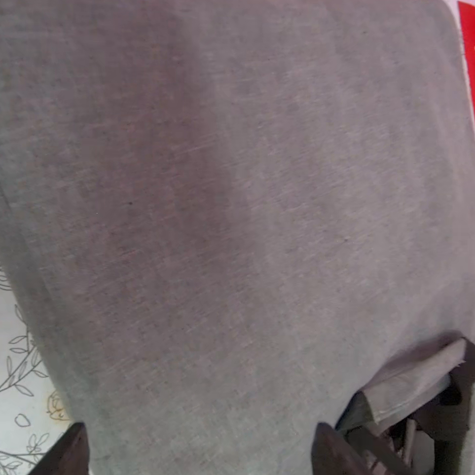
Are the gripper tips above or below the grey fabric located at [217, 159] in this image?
In the image, the gripper tips are below the grey fabric located at [217, 159].
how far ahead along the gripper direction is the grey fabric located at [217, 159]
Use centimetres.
9.0 cm ahead.
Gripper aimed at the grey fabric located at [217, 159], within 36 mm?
no
